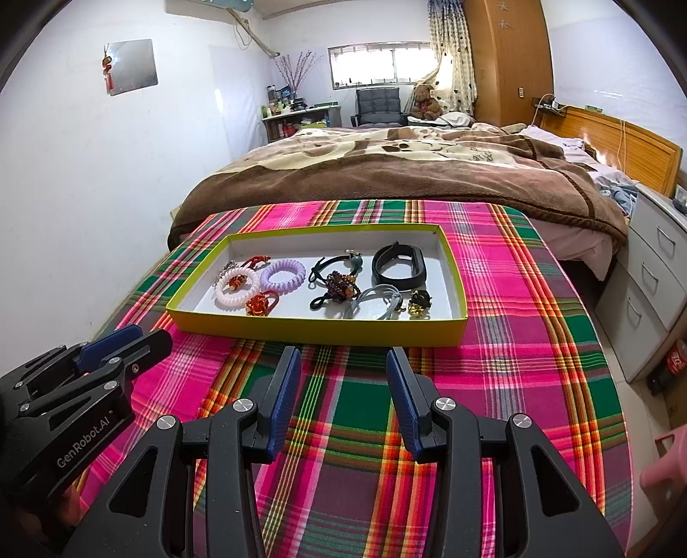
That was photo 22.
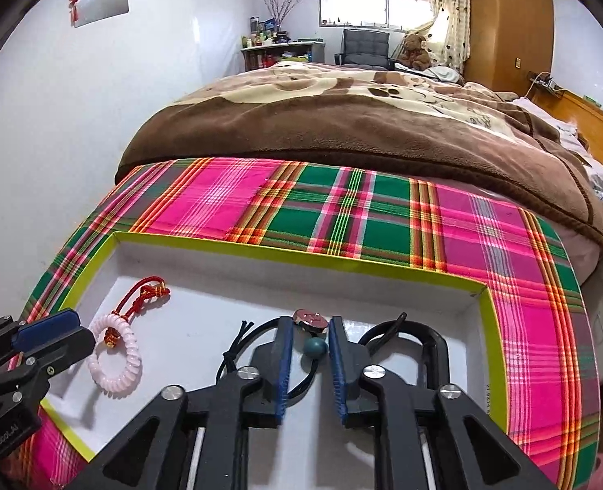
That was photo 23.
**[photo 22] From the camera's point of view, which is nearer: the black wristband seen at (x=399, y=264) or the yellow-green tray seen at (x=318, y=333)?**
the yellow-green tray

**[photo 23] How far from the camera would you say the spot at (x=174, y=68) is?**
1.297 m

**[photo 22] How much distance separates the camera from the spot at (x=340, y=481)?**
0.131 m

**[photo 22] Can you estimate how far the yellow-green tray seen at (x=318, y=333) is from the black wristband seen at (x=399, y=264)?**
0.132 m

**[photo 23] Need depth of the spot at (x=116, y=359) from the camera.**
0.124 m

